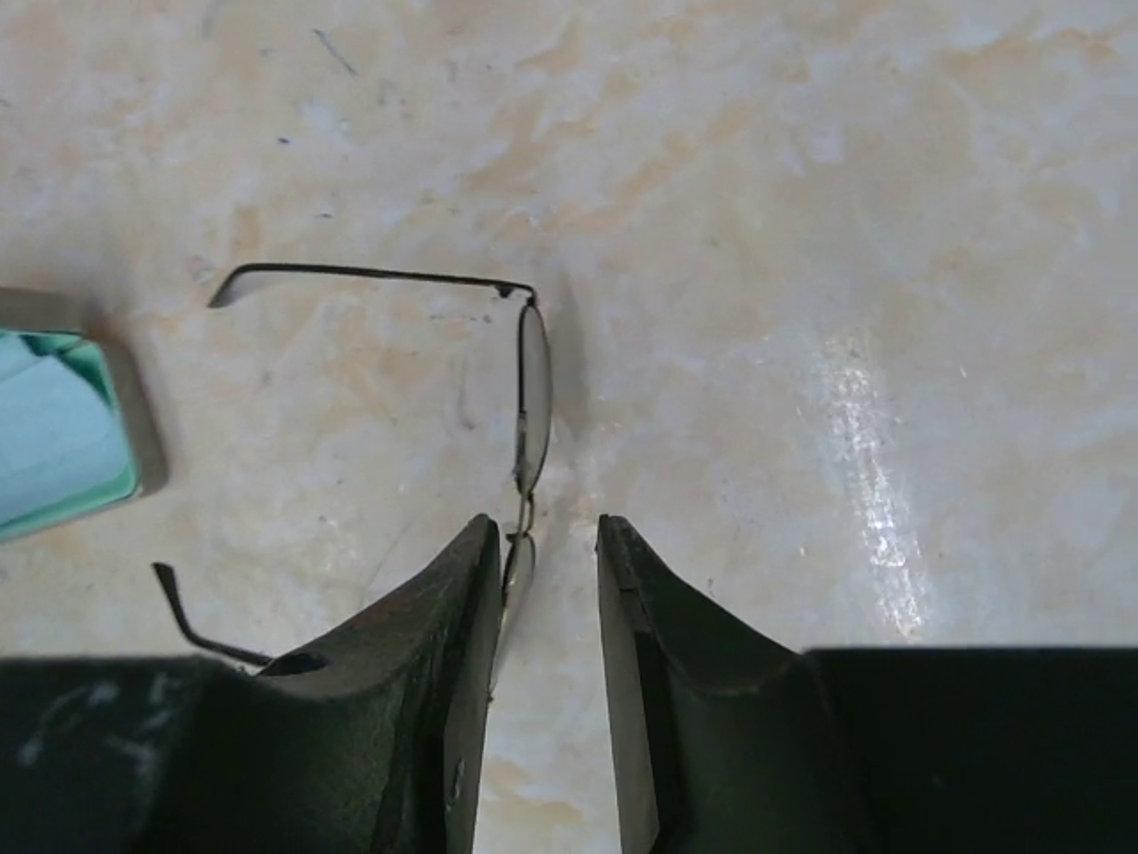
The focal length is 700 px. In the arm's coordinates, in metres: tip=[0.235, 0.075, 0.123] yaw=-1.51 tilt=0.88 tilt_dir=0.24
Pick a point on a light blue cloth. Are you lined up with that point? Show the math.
Light blue cloth: pixel (61, 435)
Where the gripper would land if lowered vertically: (616, 484)
Offset right in the picture ≈ -0.236 m
Offset up in the picture ≈ 0.016 m
Picture right, in the arm's axes = (cos(yaw), sin(yaw)) = (cos(-1.51), sin(-1.51)) = (0.061, -0.998)
Picture up, in the arm's axes = (-sin(yaw), cos(yaw)) = (0.998, 0.061)
Move = offset right × picture right + offset up × picture up = -0.236 × (0.061, -0.998) + 0.016 × (0.998, 0.061) = (0.002, 0.237) m
New position = tip + move = (0.235, 0.075) + (0.002, 0.237) = (0.237, 0.312) m
Distance to move = √(0.002² + 0.237²) = 0.237 m
Lined up (within 0.02 m)? 0.237 ≥ 0.02, so no
